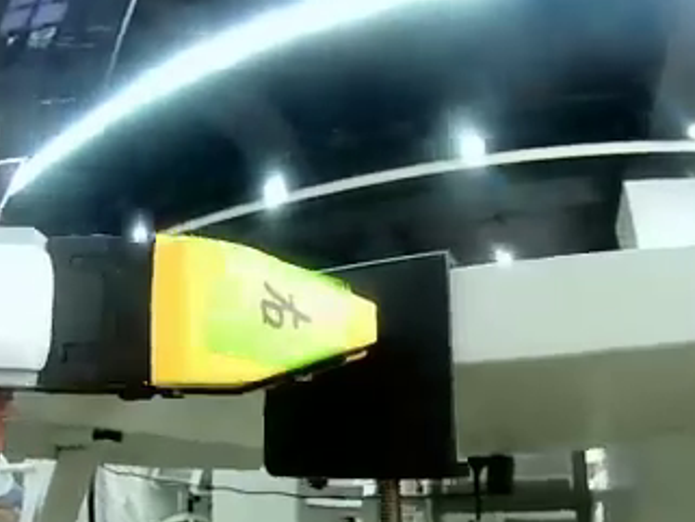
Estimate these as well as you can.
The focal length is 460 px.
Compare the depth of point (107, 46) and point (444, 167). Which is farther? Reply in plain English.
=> Point (444, 167) is deeper.
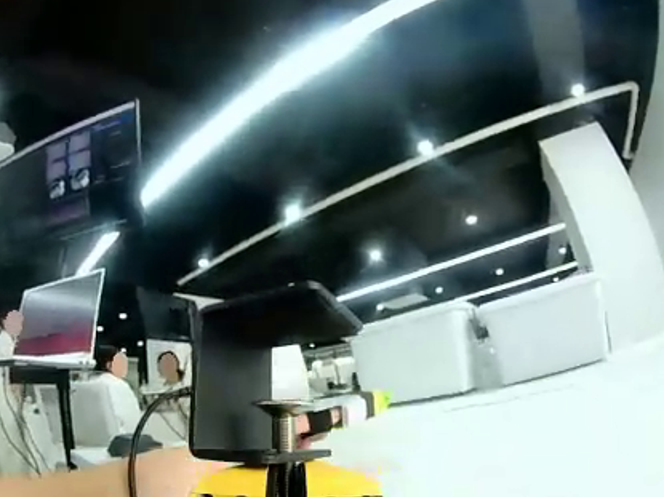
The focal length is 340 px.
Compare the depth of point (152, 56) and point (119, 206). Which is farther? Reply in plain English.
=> Point (152, 56) is deeper.
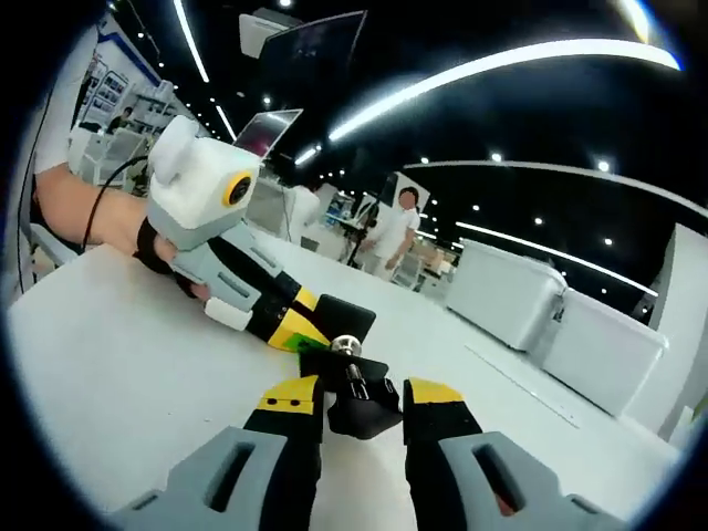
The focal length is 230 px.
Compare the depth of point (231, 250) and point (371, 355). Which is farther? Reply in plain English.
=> Point (371, 355) is deeper.
